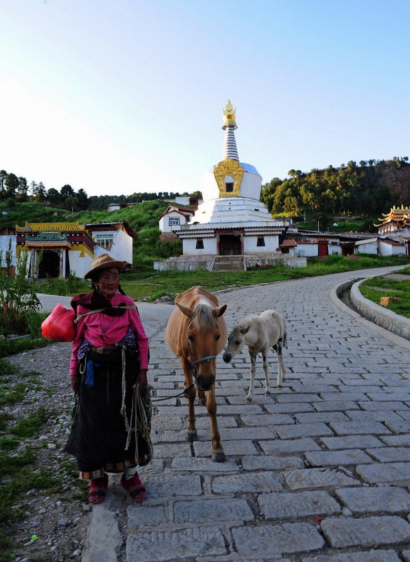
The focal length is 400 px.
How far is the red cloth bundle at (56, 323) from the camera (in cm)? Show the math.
Edge pixels: (58, 304), (58, 342)
True span ≈ 31.7 cm
Span in pixels = 342 − 304 = 38 px
Depth = focal length × true span / span in pixels = 400 × 31.7 / 38 = 333.7 cm
